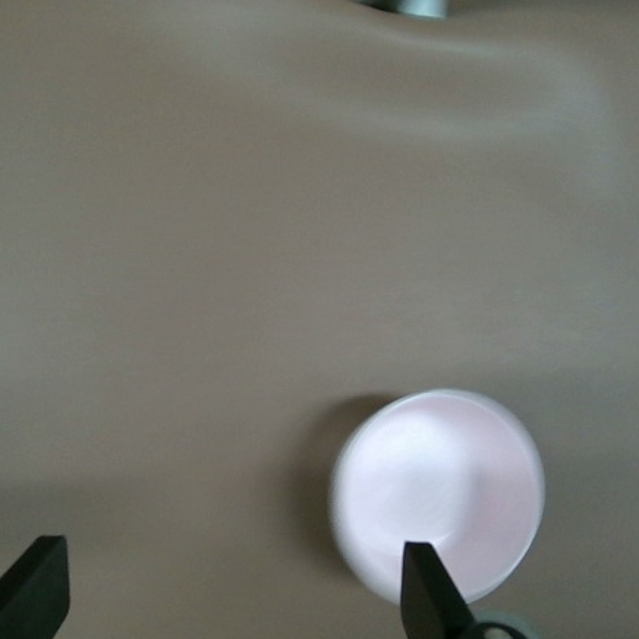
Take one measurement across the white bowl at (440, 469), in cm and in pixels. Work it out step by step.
True size ≈ 12.8 cm
Edges: (331, 496), (543, 496)
Apparent size = 543 − 331 = 212 px
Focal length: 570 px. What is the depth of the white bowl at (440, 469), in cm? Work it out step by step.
Depth = focal length × true size ÷ apparent size = 570 × 12.8 ÷ 212 = 34.4 cm
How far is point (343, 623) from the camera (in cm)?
36.0
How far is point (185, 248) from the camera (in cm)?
35.4
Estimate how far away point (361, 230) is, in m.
0.369
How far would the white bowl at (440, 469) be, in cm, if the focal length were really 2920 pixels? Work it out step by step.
Depth = focal length × true size ÷ apparent size = 2920 × 12.8 ÷ 212 = 176.3 cm
